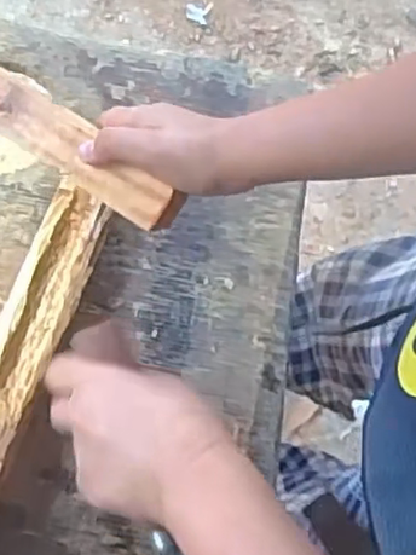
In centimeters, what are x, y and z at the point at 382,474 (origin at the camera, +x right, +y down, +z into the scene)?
(6.0, 6.7, 30.6)

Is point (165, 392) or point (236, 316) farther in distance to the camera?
point (236, 316)

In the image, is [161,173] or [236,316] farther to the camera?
[236,316]

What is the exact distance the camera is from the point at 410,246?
784 millimetres

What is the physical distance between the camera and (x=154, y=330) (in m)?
0.636

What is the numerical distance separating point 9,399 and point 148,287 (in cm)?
13.9

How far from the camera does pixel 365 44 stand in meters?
1.501

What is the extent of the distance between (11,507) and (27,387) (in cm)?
8.7

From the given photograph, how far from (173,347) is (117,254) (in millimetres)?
84

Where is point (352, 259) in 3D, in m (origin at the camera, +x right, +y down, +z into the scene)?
(0.144, -0.021, 0.838)

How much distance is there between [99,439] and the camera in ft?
1.553

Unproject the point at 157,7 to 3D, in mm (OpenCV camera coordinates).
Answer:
(-89, -496, 1419)

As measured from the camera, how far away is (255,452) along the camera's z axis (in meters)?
0.639

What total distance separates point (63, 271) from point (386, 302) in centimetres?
26.2

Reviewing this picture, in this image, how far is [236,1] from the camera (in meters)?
1.452

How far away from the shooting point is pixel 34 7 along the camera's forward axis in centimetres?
138.4

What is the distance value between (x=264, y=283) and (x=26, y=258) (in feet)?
0.630

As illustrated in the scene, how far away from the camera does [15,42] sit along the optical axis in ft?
2.148

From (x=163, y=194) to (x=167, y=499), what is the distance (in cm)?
18.2

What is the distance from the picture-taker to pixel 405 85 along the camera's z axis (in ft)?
1.417
